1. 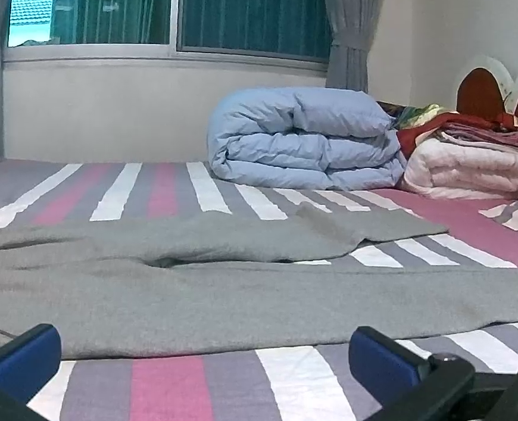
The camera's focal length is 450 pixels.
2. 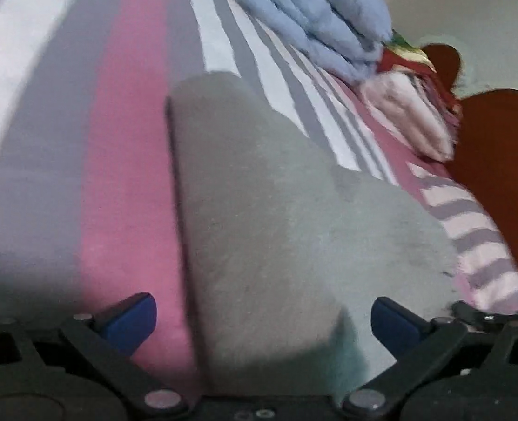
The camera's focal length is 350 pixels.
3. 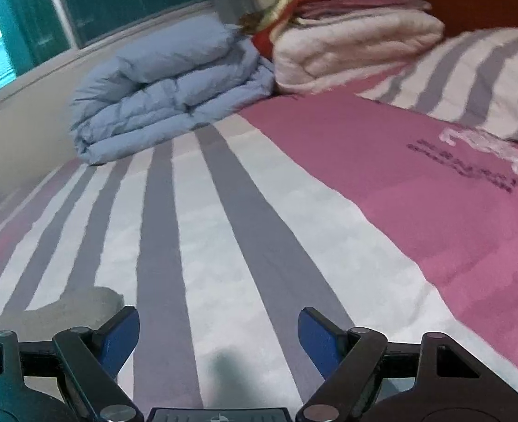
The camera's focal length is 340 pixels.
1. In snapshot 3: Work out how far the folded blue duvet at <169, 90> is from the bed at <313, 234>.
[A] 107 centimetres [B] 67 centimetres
[B] 67 centimetres
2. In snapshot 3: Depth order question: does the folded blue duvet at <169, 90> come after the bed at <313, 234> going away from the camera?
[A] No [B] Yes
[B] Yes
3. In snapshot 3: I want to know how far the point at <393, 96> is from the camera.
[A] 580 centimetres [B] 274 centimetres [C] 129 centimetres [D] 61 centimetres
[D] 61 centimetres
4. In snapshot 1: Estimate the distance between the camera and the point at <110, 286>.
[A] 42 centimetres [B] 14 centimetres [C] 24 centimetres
[A] 42 centimetres
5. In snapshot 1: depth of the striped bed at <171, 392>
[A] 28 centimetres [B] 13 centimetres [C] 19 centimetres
[A] 28 centimetres
